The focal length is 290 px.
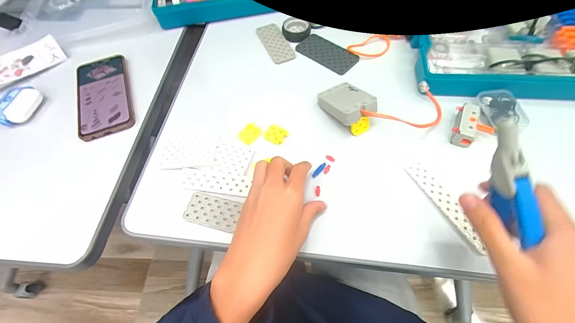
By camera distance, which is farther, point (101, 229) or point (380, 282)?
point (380, 282)

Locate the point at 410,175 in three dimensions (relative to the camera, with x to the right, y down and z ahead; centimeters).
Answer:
(15.0, 1.7, 35.2)

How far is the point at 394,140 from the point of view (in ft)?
1.252

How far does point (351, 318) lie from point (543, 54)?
17.39 inches

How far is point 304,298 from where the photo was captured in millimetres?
402

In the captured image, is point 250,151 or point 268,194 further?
point 250,151

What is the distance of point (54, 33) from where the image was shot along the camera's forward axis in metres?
0.553

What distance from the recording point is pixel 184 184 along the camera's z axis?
0.356m

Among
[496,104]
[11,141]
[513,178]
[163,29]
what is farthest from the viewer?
[163,29]

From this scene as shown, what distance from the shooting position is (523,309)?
0.198 meters

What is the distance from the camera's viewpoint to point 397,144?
14.87 inches

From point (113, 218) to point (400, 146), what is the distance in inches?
14.71

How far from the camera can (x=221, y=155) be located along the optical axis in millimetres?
379

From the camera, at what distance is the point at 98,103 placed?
1.405 ft

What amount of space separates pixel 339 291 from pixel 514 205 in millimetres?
279

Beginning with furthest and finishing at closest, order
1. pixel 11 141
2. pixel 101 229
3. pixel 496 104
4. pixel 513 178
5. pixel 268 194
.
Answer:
pixel 11 141 > pixel 496 104 > pixel 101 229 > pixel 268 194 > pixel 513 178

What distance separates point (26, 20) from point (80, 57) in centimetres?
17.0

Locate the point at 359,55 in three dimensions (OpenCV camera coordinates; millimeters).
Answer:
(116, -170, 464)

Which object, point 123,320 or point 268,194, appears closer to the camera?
point 268,194

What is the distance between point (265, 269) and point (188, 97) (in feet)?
0.997

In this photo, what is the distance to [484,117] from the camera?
0.376 meters

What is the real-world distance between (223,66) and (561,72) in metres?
0.472

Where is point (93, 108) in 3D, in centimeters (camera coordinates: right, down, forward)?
(-28.4, -7.7, 42.4)
